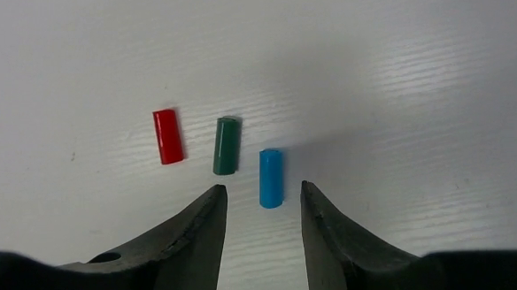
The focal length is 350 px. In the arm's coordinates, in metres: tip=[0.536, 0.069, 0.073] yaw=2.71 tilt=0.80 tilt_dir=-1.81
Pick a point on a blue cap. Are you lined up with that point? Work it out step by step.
Blue cap: at (270, 156)
Where the gripper would land if it went straight down: (279, 176)
Offset right in the image ≈ -0.004 m
Offset up in the image ≈ 0.010 m
Image right, in the arm's axes = (cos(yaw), sin(yaw)) = (cos(2.71), sin(2.71)) = (-0.908, 0.418)
Image up, in the arm's axes = (-sin(yaw), cos(yaw)) = (-0.418, -0.908)
Move = offset right × image right + offset up × image up = -0.004 × (-0.908, 0.418) + 0.010 × (-0.418, -0.908) = (-0.001, -0.011) m
Target = tip + move = (0.536, 0.069) + (-0.001, -0.011) = (0.535, 0.058) m
Distance to move = √((-0.001)² + (-0.011)²) = 0.011 m
Lined up (within 0.02 m)? 0.011 < 0.02, so yes
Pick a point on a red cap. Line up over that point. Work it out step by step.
Red cap: at (170, 144)
Where the gripper would land if it went straight down: (279, 176)
Offset right in the image ≈ -0.061 m
Offset up in the image ≈ 0.017 m
Image right, in the arm's axes = (cos(yaw), sin(yaw)) = (cos(2.71), sin(2.71)) = (-0.908, 0.418)
Image up, in the arm's axes = (-sin(yaw), cos(yaw)) = (-0.418, -0.908)
Move = offset right × image right + offset up × image up = -0.061 × (-0.908, 0.418) + 0.017 × (-0.418, -0.908) = (0.048, -0.041) m
Target = tip + move = (0.536, 0.069) + (0.048, -0.041) = (0.584, 0.028) m
Distance to move = √(0.048² + (-0.041)²) = 0.063 m
Lined up before moving (within 0.02 m)? 0.063 ≥ 0.02, so no
